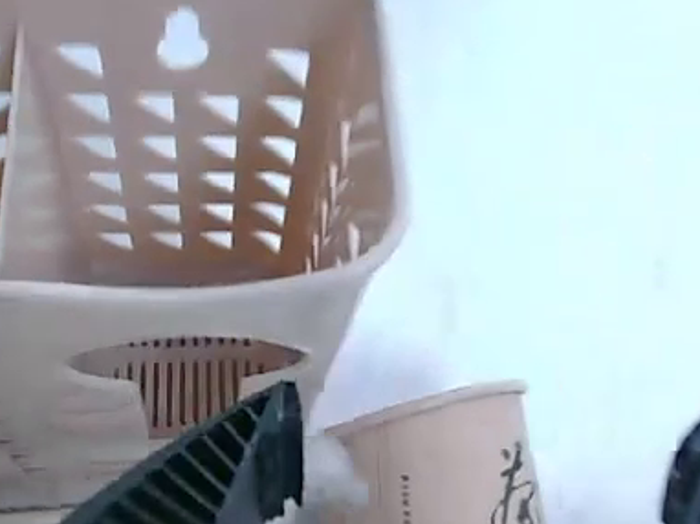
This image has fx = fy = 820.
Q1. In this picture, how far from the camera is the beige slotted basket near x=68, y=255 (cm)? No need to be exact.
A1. Approximately 25 cm.

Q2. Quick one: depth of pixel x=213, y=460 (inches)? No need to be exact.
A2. Approximately 4 in.

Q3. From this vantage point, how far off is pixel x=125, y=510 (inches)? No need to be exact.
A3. Approximately 4 in.

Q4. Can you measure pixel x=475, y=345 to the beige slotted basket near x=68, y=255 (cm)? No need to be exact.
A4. Approximately 15 cm.

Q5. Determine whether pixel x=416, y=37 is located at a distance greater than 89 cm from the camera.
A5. No.

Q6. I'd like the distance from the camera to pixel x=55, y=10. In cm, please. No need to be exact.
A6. Approximately 17 cm.

